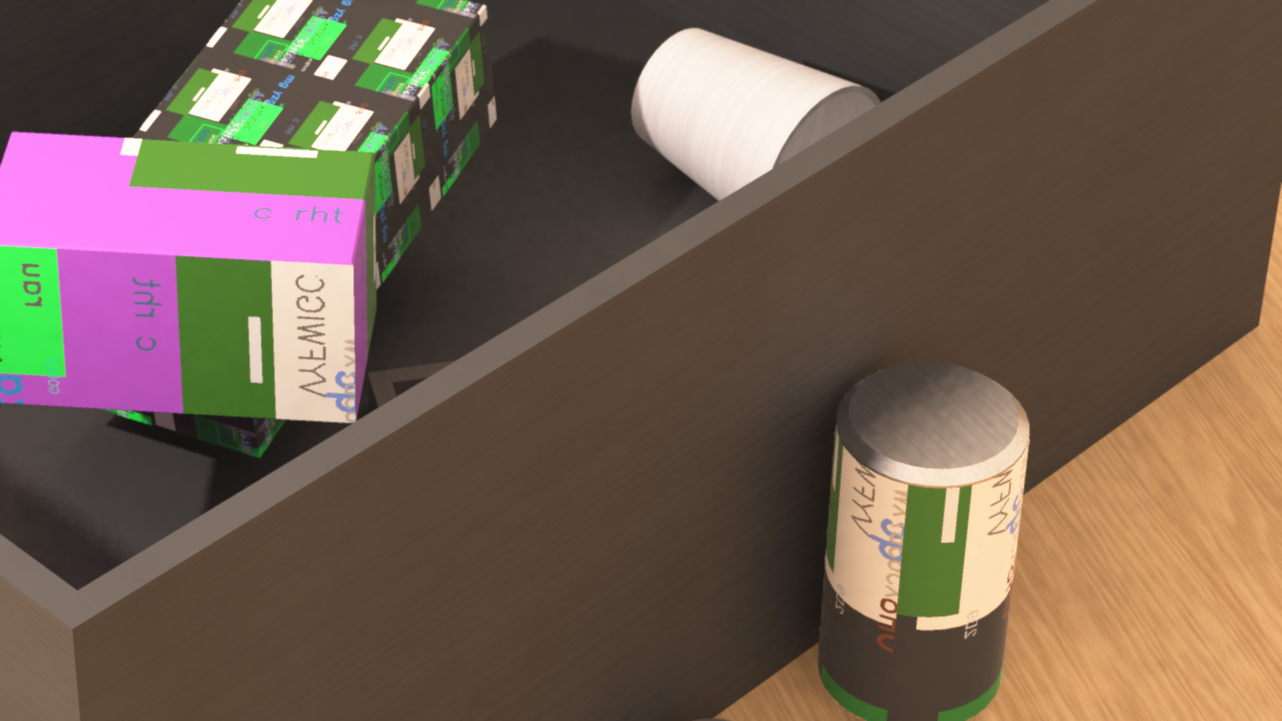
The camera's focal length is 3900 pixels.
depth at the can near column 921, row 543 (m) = 1.32
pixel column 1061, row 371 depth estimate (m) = 1.46
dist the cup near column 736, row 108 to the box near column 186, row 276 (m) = 0.32
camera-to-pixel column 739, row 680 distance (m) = 1.39
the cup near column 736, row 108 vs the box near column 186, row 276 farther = cup
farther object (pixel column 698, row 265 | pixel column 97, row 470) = pixel column 97, row 470
